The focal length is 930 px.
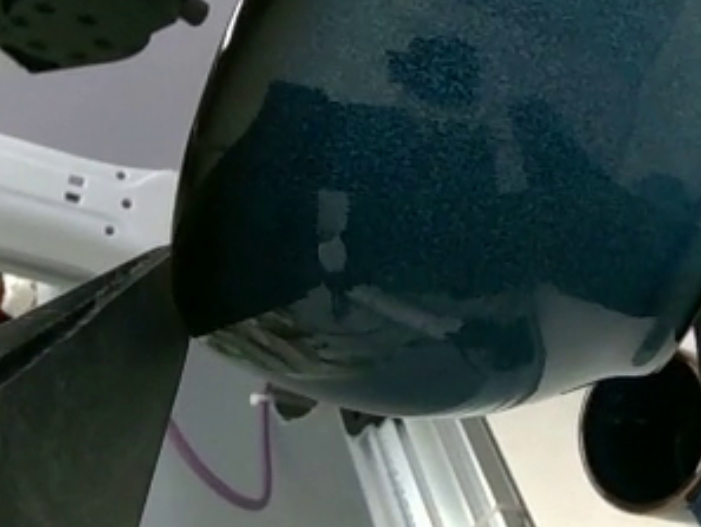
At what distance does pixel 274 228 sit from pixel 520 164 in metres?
0.03

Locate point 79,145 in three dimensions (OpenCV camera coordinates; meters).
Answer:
(-0.245, -0.110, 0.877)

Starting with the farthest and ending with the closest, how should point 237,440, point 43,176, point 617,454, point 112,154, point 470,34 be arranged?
point 112,154
point 237,440
point 43,176
point 617,454
point 470,34

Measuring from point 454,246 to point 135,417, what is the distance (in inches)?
2.00

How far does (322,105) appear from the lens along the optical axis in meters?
0.11

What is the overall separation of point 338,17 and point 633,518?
0.38 meters

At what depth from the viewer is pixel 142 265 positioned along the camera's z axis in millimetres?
138

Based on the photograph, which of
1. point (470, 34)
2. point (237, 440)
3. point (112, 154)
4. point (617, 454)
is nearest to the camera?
point (470, 34)

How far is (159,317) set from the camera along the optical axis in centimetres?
14.0

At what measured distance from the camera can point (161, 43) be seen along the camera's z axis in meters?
0.82

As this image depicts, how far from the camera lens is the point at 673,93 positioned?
4.52 inches

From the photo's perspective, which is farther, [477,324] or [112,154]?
[112,154]

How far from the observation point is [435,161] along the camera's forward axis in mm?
113

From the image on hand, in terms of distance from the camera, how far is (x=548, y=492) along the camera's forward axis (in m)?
0.48

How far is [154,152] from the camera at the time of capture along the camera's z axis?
90.0cm

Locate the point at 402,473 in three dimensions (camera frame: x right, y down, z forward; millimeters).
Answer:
(33, 125, 577)

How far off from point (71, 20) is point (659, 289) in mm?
246

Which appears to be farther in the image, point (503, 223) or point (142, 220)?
point (142, 220)

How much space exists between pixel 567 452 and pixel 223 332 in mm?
379

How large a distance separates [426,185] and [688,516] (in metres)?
0.28

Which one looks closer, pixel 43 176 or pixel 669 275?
pixel 669 275

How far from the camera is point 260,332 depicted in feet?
0.42

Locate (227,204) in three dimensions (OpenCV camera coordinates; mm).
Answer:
(-15, -8, 122)
